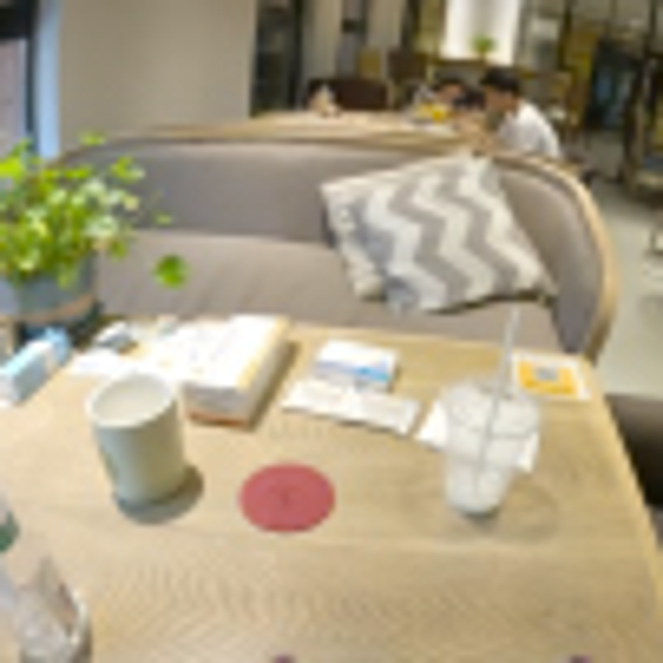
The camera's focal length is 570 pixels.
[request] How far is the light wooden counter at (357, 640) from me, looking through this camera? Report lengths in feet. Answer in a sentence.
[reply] The light wooden counter at (357, 640) is at a depth of 1.3 feet.
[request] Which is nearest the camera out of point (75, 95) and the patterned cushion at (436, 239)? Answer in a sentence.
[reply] Comparing point (75, 95) and the patterned cushion at (436, 239), the smaller distance from the camera belongs to the patterned cushion at (436, 239).
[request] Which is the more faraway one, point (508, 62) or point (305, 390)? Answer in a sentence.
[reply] Of point (508, 62) and point (305, 390), the one farther from the camera is point (508, 62).
